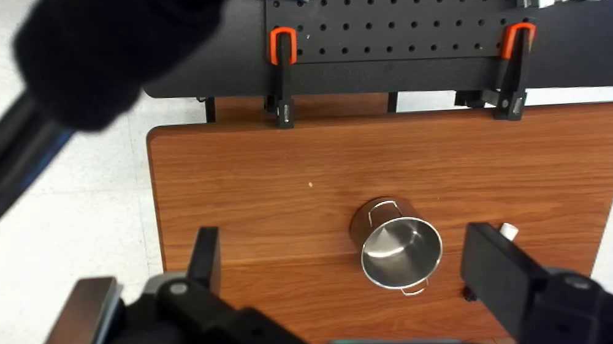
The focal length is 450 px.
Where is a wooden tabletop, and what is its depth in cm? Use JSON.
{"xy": [253, 182], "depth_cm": 55.1}
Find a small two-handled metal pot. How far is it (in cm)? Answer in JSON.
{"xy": [402, 253], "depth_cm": 59.2}
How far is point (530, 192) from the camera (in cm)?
59.0
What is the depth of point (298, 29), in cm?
49.2
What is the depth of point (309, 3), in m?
0.482
